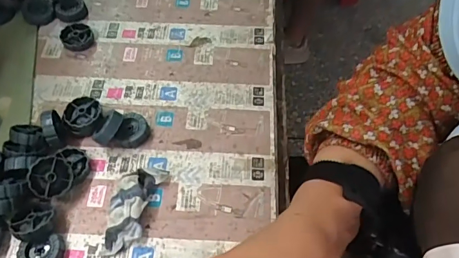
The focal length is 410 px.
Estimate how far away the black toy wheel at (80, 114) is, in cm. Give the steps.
Endpoints: (62, 117), (104, 117)
True span: about 4.6 cm
Span in the image = 104 - 62 = 42 px
Depth = focal length * true span / span in the image = 410 * 4.6 / 42 = 44.9 cm
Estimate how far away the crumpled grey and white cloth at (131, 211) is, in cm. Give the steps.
Endpoints: (148, 168), (108, 256)
True span: about 9.4 cm
Span in the image = sqrt((148 - 108)^2 + (256 - 168)^2) = 97 px
Depth = focal length * true span / span in the image = 410 * 9.4 / 97 = 39.7 cm
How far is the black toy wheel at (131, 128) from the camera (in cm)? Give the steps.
Endpoints: (139, 114), (124, 148)
True span: about 4.0 cm
Span in the image = sqrt((139 - 124)^2 + (148 - 114)^2) = 37 px
Depth = focal length * true span / span in the image = 410 * 4.0 / 37 = 44.3 cm
